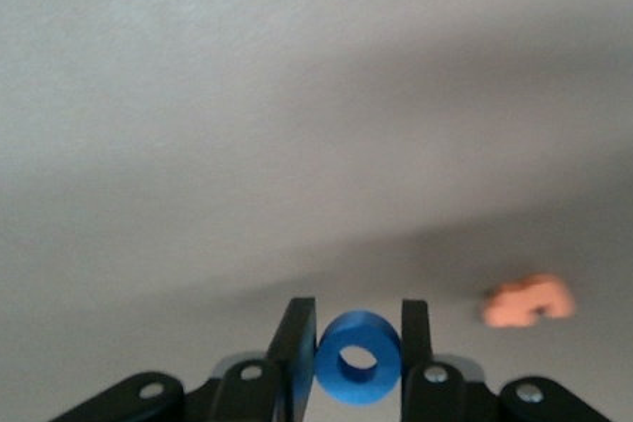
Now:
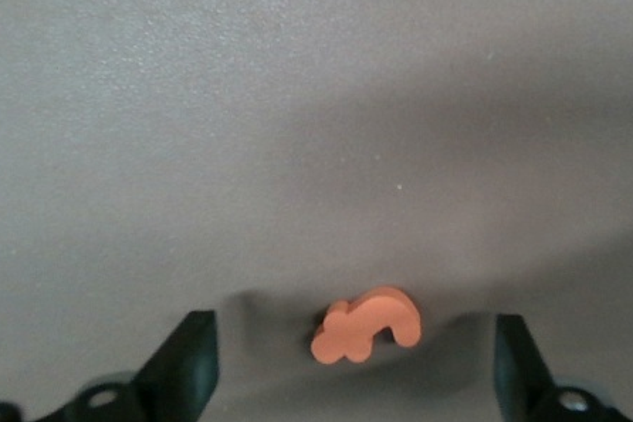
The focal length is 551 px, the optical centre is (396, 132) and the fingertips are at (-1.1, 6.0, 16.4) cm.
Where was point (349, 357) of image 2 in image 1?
[514, 325]
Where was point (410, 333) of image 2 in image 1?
[563, 310]
